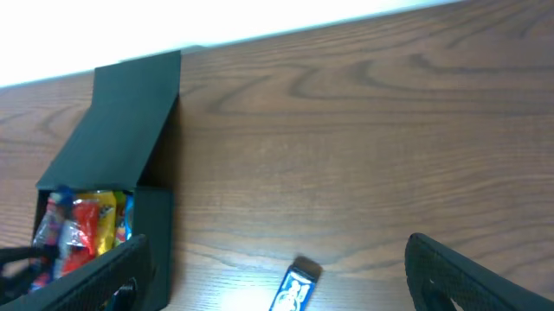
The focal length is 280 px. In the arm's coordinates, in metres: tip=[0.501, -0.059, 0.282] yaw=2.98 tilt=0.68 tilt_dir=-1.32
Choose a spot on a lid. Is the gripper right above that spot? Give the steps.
Lid: pixel (100, 160)
Spot straight below the gripper: (343, 220)
Gap right in the image ≈ -0.358 m
Gap up in the image ≈ 0.084 m
Image right, in the arm's axes = (cos(yaw), sin(yaw)) = (cos(2.98), sin(2.98)) = (-0.987, 0.161)
Image up, in the arm's axes = (-sin(yaw), cos(yaw)) = (-0.161, -0.987)
Move = gap right * image right + gap up * image up = -0.358 * (-0.987, 0.161) + 0.084 * (-0.161, -0.987) = (0.340, -0.141) m
New position = tip + move = (0.501, -0.059) + (0.340, -0.141) = (0.841, -0.200) m
Distance to move = sqrt(0.340^2 + (-0.141)^2) = 0.368 m
Lined up (within 0.02 m)? 0.368 >= 0.02, so no
